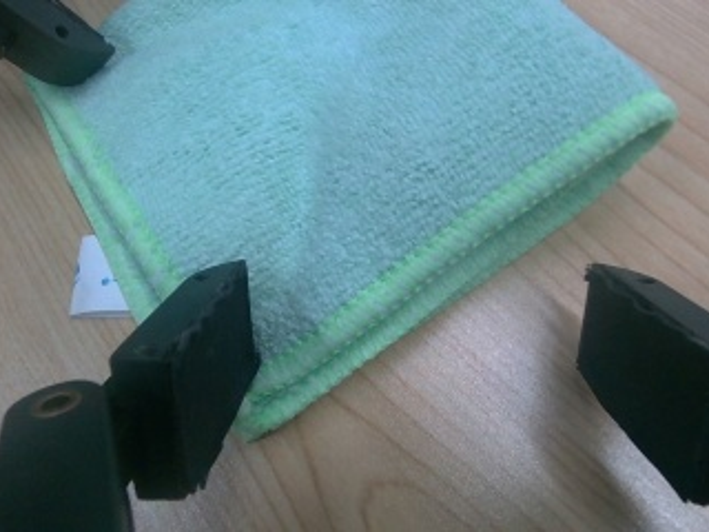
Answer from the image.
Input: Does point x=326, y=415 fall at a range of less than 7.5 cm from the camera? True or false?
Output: false
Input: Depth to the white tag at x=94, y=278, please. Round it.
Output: 12 cm
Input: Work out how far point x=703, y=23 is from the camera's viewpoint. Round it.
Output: 14 cm
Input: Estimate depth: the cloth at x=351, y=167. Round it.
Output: 10 cm
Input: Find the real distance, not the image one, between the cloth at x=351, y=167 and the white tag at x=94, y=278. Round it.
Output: 7 cm
